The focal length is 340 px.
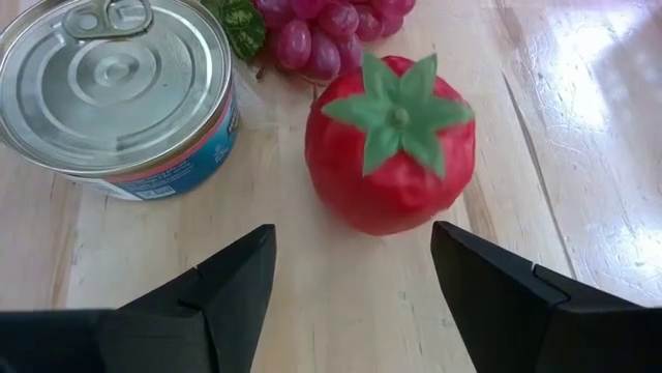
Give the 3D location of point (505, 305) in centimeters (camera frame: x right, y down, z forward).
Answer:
(3.7, 2.6, 7.1)

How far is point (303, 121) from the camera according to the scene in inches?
6.79

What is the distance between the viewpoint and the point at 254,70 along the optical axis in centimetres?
18.0

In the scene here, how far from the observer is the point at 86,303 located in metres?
0.136

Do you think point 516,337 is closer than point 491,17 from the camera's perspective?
Yes

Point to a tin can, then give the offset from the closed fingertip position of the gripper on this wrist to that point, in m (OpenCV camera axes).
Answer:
(114,88), offset (-0.092, -0.054, 0.017)

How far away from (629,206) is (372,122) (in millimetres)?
159

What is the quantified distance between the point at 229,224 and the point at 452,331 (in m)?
0.108

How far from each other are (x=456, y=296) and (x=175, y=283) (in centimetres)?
7.0

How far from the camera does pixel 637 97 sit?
197 millimetres

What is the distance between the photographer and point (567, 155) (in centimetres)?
18.0

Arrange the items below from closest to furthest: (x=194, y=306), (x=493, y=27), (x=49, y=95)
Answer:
1. (x=194, y=306)
2. (x=49, y=95)
3. (x=493, y=27)

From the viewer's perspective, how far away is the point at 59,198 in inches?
5.86

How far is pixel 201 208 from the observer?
153mm

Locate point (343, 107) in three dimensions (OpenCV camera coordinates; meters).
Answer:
(0.005, -0.024, 0.109)

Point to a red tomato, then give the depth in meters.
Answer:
(391,145), 0.105 meters

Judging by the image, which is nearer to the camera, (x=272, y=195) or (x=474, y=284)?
(x=474, y=284)

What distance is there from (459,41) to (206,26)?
0.473 ft

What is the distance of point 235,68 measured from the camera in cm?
17.9
